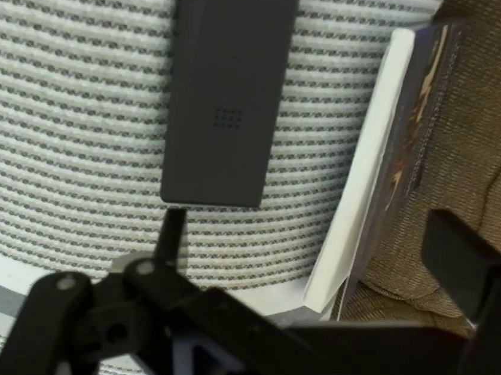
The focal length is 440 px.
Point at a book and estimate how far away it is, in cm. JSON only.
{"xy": [364, 199], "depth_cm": 21.7}
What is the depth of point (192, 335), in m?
0.089
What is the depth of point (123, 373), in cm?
27.4
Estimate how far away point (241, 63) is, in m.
0.167
